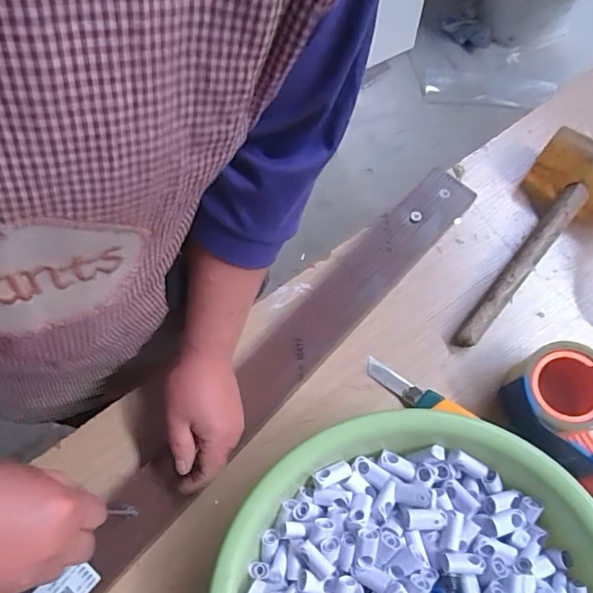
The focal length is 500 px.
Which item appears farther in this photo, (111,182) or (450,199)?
(450,199)

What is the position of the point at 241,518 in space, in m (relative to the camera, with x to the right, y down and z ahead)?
(-0.048, 0.194, 0.400)

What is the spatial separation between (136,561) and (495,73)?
5.715 ft

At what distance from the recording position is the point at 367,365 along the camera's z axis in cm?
55.2

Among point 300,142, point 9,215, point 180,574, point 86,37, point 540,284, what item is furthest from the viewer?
point 540,284

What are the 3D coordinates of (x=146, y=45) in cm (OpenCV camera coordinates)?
(-5.5, -8.8, 19.5)

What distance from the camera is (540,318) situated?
57.0cm

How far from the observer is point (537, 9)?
5.174ft

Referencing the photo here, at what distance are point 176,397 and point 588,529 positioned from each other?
371 millimetres

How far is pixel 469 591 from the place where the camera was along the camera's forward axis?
38.8 cm

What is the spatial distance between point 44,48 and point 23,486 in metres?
0.238

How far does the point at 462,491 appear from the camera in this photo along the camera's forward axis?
16.66 inches

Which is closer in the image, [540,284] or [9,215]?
[9,215]

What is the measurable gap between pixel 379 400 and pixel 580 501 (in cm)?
20.7

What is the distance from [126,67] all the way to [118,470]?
0.428 meters

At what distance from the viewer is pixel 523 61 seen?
5.783ft

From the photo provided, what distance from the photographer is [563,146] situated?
606 mm

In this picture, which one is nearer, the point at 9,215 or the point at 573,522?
the point at 9,215

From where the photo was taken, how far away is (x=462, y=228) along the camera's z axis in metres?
0.627

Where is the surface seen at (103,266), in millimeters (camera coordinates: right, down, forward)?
(-107, -14, 278)

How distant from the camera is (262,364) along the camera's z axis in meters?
0.558

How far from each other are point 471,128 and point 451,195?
118.1 centimetres

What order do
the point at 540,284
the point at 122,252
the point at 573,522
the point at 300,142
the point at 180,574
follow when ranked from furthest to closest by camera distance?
the point at 540,284 → the point at 180,574 → the point at 573,522 → the point at 300,142 → the point at 122,252
